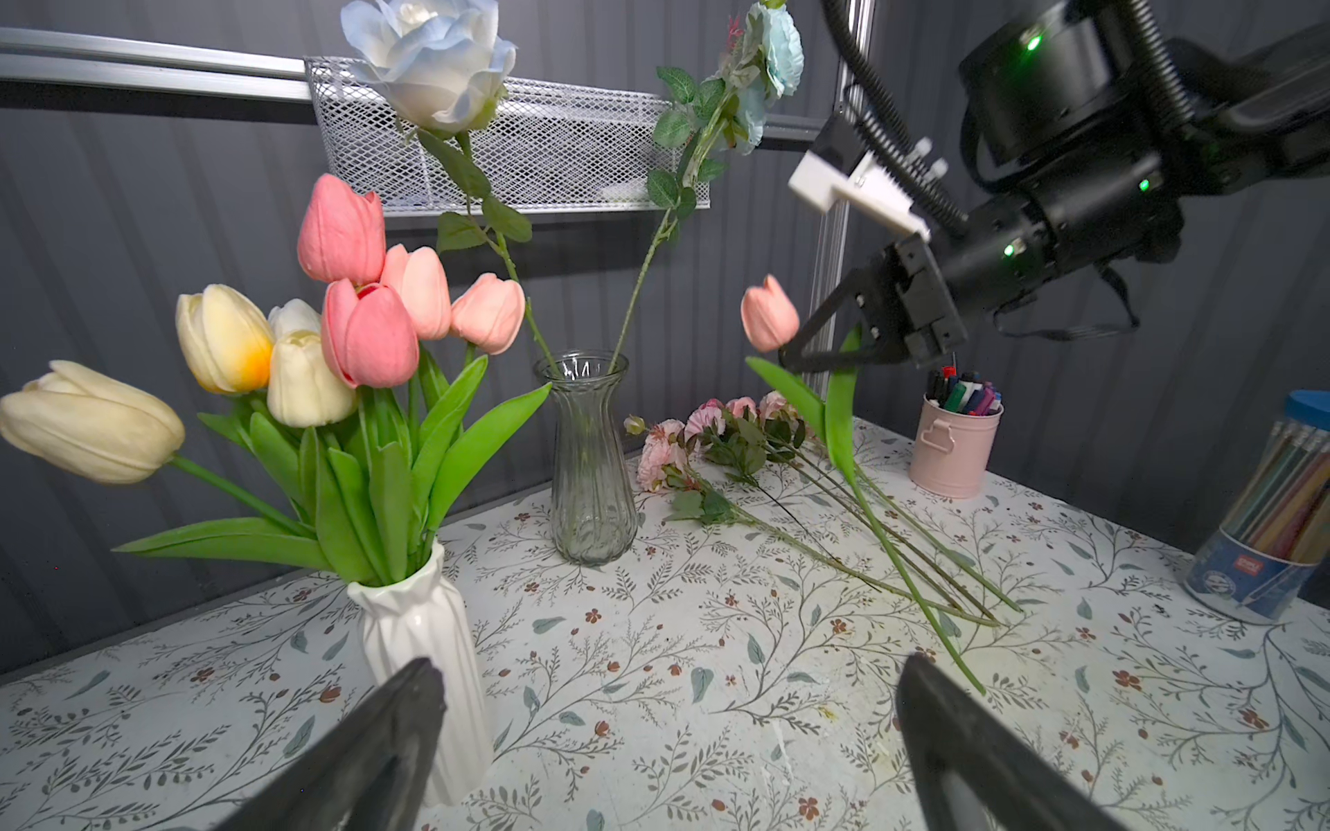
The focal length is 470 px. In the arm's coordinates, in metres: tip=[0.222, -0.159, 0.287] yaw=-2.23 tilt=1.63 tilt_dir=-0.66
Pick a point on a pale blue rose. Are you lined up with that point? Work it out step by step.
Pale blue rose: at (440, 59)
Spot straight below the gripper: below the picture
Gap right in the picture ~ -0.098 m
Gap up in the picture ~ 0.191 m
Picture right, in the arm's axes = (cos(yaw), sin(yaw)) = (cos(-2.23), sin(-2.23)) = (-0.612, -0.790)
Picture up, in the arm's axes = (-sin(yaw), cos(yaw)) = (0.790, -0.612)
Move = gap right * picture right + gap up * picture up = -0.098 * (-0.612, -0.790) + 0.191 * (0.790, -0.612) = (0.211, -0.039) m
Target = tip + move = (0.222, -0.159) + (0.211, -0.039) = (0.433, -0.198) m
Length of the move = sqrt(0.211**2 + (-0.039)**2) = 0.215 m
Lined up (within 0.02 m)? 0.215 >= 0.02, so no
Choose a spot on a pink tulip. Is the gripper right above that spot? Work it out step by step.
Pink tulip: at (339, 249)
Spot straight below the gripper: below the picture
Gap right in the picture ~ -0.146 m
Gap up in the picture ~ 0.155 m
Picture right, in the arm's axes = (cos(yaw), sin(yaw)) = (cos(-2.23), sin(-2.23)) = (-0.612, -0.790)
Picture up, in the arm's axes = (-sin(yaw), cos(yaw)) = (0.790, -0.612)
Move = gap right * picture right + gap up * picture up = -0.146 * (-0.612, -0.790) + 0.155 * (0.790, -0.612) = (0.212, 0.020) m
Target = tip + move = (0.222, -0.159) + (0.212, 0.020) = (0.434, -0.139) m
Length of the move = sqrt(0.212**2 + 0.020**2) = 0.213 m
Lined up (within 0.02 m)? 0.213 >= 0.02, so no
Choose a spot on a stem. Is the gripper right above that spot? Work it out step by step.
Stem: at (302, 529)
Spot straight below the gripper: below the picture
Gap right in the picture ~ -0.184 m
Gap up in the picture ~ 0.125 m
Picture right, in the arm's axes = (cos(yaw), sin(yaw)) = (cos(-2.23), sin(-2.23)) = (-0.612, -0.790)
Picture up, in the arm's axes = (-sin(yaw), cos(yaw)) = (0.790, -0.612)
Move = gap right * picture right + gap up * picture up = -0.184 * (-0.612, -0.790) + 0.125 * (0.790, -0.612) = (0.211, 0.069) m
Target = tip + move = (0.222, -0.159) + (0.211, 0.069) = (0.433, -0.090) m
Length of the move = sqrt(0.211**2 + 0.069**2) = 0.222 m
Lined up (within 0.02 m)? 0.222 >= 0.02, so no
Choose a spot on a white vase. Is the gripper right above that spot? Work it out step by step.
White vase: at (413, 624)
Spot straight below the gripper: below the picture
Gap right in the picture ~ -0.150 m
Gap up in the picture ~ 0.133 m
Picture right, in the arm's axes = (cos(yaw), sin(yaw)) = (cos(-2.23), sin(-2.23)) = (-0.612, -0.790)
Picture up, in the arm's axes = (-sin(yaw), cos(yaw)) = (0.790, -0.612)
Move = gap right * picture right + gap up * picture up = -0.150 * (-0.612, -0.790) + 0.133 * (0.790, -0.612) = (0.197, 0.037) m
Target = tip + move = (0.222, -0.159) + (0.197, 0.037) = (0.419, -0.122) m
Length of the move = sqrt(0.197**2 + 0.037**2) = 0.200 m
Lined up (within 0.02 m)? 0.200 >= 0.02, so no
